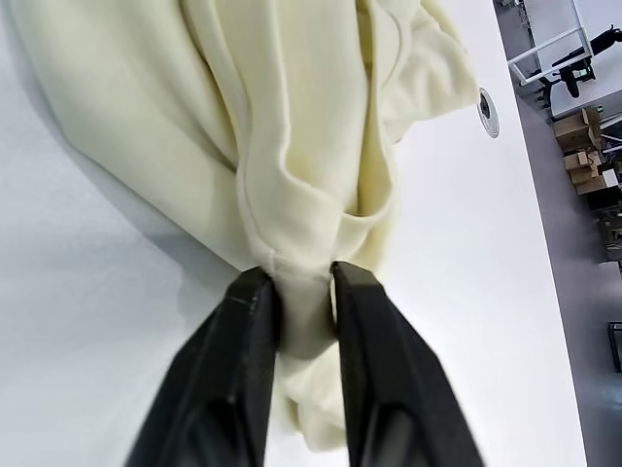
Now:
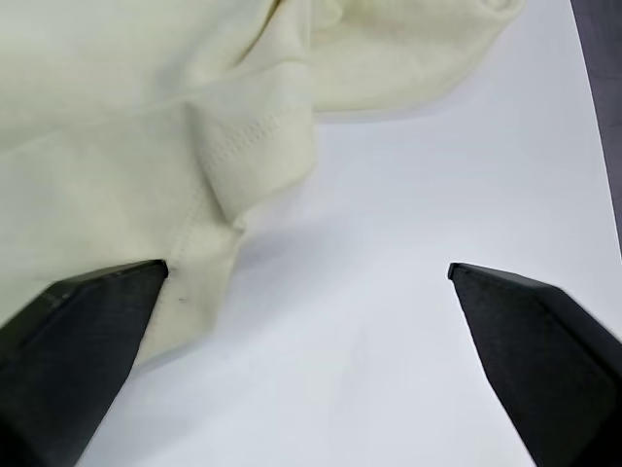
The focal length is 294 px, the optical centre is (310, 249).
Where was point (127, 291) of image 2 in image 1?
on the gripper
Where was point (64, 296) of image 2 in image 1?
on the gripper
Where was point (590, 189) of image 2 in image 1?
[554, 354]
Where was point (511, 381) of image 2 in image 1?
on the gripper
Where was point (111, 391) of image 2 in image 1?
on the gripper
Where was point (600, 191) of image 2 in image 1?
[560, 355]
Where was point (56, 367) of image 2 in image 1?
on the gripper
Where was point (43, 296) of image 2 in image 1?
on the gripper
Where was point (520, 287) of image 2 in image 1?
on the gripper
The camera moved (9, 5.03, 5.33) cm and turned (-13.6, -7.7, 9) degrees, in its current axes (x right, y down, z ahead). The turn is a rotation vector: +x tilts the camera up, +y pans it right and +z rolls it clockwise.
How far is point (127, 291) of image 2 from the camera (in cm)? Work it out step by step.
In image 1: it moves with the camera, so can't triangulate
Depth ≈ 8.0 cm
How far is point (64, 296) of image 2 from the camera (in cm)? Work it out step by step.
In image 1: it moves with the camera, so can't triangulate
Depth ≈ 6.1 cm
